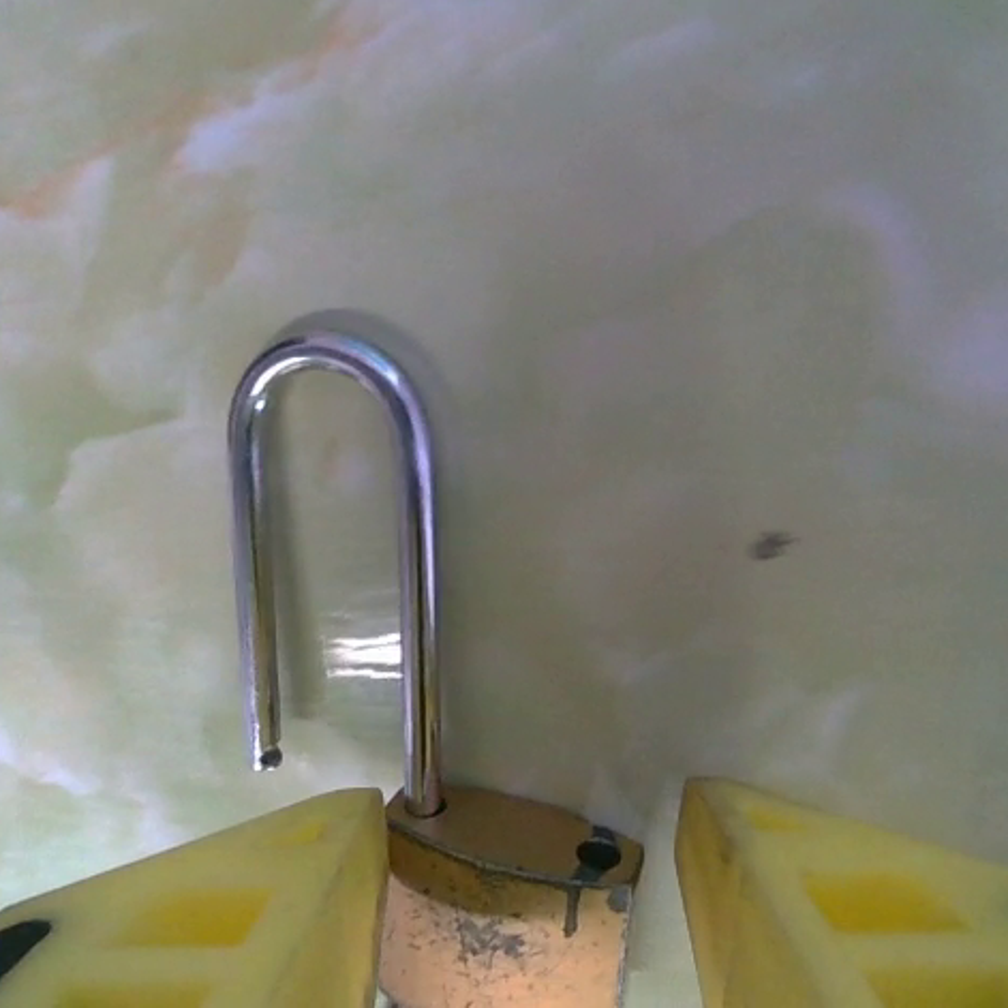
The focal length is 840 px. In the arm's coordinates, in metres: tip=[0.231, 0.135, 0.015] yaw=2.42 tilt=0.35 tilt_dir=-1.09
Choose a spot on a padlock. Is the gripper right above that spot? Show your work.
Padlock: at (508, 891)
Where the gripper would land: (537, 822)
Error right in the image ~ -0.002 m
Error up in the image ~ -0.005 m
Image right, in the arm's axes = (cos(yaw), sin(yaw)) = (cos(2.42), sin(2.42)) = (-0.751, 0.661)
Image up, in the arm's axes = (-sin(yaw), cos(yaw)) = (-0.661, -0.751)
Move = error right * image right + error up * image up = -0.002 * (-0.751, 0.661) + (-0.005) * (-0.661, -0.751) = (0.005, 0.002) m
New position = tip + move = (0.231, 0.135) + (0.005, 0.002) = (0.236, 0.137) m
Length of the move = sqrt(0.005**2 + 0.002**2) = 0.005 m
Lined up (within 0.02 m)? 0.005 < 0.02, so yes
